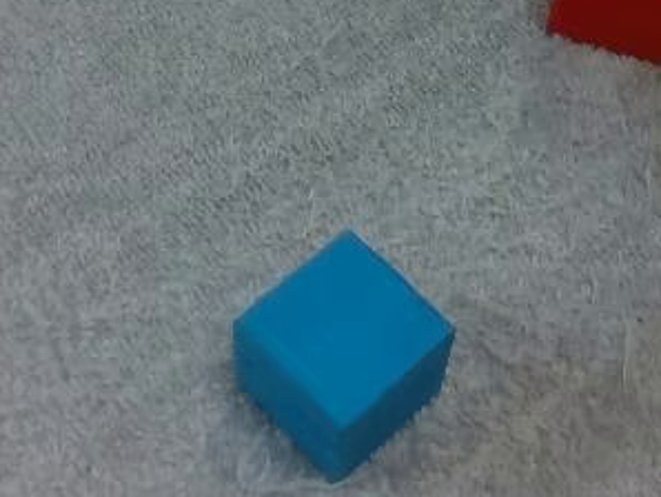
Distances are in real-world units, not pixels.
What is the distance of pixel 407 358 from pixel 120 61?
15.5cm

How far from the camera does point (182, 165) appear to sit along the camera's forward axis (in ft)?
1.35

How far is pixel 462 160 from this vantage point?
1.344 feet

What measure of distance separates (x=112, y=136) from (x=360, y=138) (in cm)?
7.5

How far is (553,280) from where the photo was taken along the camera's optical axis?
0.39 metres

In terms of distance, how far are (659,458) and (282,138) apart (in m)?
0.15

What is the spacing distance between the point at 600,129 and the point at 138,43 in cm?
14.8

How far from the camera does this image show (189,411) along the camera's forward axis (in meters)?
0.37

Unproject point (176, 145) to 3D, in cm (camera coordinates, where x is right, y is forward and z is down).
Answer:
(-4.7, 41.4, -3.1)

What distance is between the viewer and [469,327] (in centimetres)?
38.3

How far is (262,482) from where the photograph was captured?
36.3 cm

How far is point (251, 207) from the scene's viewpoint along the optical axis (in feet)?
1.32

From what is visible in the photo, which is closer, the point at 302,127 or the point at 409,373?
the point at 409,373

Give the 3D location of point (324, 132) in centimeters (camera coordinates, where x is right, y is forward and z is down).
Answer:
(-0.2, 41.6, -3.6)

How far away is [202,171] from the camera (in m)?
0.41

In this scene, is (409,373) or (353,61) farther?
(353,61)

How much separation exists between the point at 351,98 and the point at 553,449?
5.02 inches

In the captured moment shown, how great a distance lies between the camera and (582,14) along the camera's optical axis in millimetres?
415

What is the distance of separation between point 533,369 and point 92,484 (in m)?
0.12

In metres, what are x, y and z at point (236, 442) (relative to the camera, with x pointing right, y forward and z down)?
(-0.025, 0.368, 0.052)
